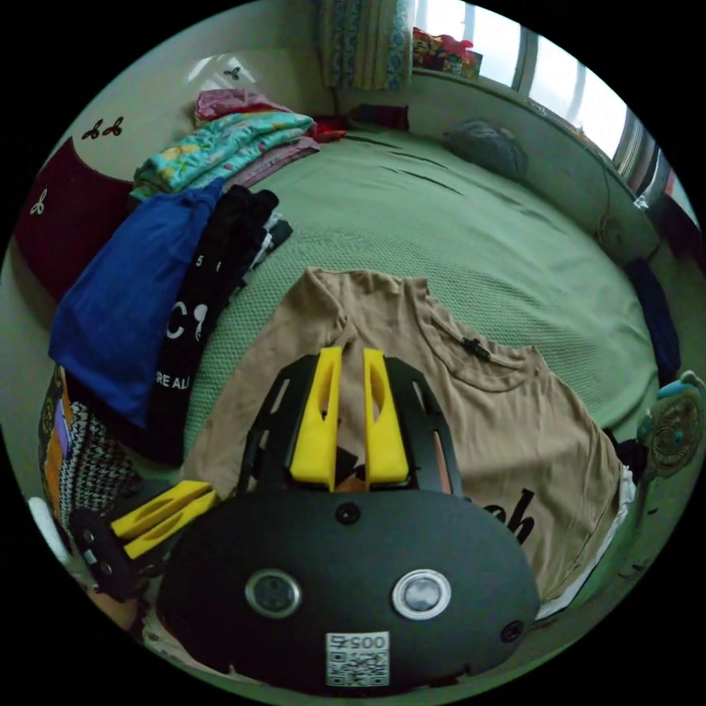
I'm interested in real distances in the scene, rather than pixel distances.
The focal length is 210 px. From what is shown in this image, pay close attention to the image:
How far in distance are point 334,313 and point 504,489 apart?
0.303 meters

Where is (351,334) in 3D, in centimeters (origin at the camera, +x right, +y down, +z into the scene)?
(-0.4, -2.7, 24.0)

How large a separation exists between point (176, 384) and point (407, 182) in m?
0.650

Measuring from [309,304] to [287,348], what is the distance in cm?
5.8

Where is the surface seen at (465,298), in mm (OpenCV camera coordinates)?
(165, -88, 276)

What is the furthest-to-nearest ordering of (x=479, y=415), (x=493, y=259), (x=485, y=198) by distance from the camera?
(x=485, y=198) → (x=493, y=259) → (x=479, y=415)

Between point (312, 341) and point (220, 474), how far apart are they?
196 mm

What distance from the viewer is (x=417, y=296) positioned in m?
0.255

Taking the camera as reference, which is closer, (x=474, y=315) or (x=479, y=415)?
(x=479, y=415)

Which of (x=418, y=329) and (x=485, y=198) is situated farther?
(x=485, y=198)

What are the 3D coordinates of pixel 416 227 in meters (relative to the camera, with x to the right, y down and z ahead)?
(0.116, -0.246, 0.335)

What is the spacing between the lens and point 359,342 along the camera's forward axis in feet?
0.811

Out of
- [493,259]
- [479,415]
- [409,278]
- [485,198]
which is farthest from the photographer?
[485,198]

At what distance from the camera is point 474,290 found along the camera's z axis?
282mm

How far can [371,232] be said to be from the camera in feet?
1.057

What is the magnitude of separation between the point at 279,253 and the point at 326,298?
15.2cm

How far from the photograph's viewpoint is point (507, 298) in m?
0.280

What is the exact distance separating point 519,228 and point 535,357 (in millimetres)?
427

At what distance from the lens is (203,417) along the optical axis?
0.713 feet

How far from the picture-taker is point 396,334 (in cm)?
25.0

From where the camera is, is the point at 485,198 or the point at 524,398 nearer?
the point at 524,398

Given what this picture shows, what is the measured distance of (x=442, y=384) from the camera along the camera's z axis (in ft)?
0.757

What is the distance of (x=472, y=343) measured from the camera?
246 millimetres
